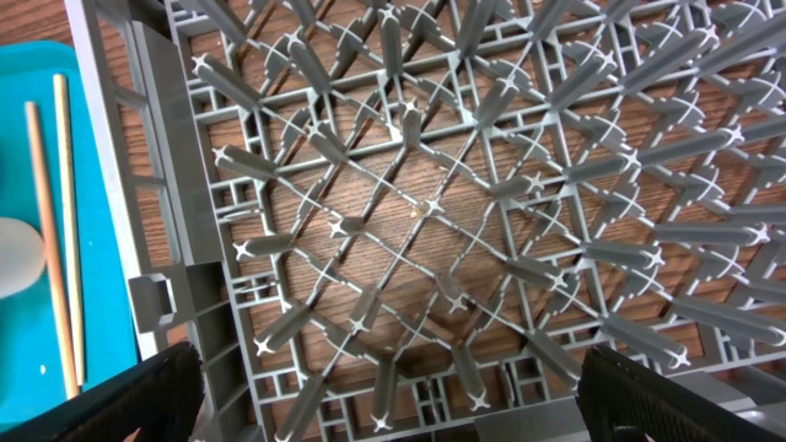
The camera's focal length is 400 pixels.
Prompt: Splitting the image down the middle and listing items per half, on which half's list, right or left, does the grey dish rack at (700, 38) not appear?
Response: left

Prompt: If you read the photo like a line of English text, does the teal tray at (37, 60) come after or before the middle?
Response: before

